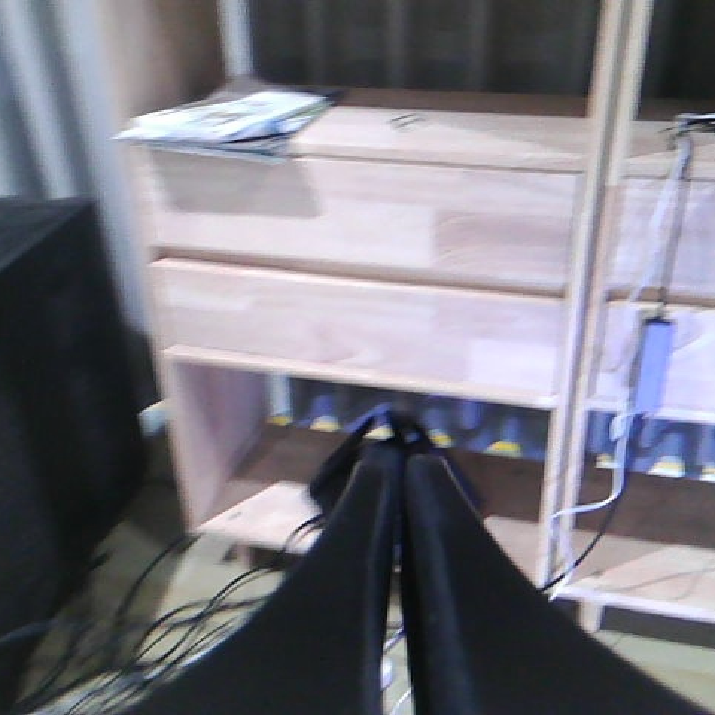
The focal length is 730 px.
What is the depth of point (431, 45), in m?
1.147
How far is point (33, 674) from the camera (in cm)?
112.0
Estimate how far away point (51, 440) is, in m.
1.149
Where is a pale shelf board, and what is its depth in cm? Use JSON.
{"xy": [198, 356], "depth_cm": 105.7}
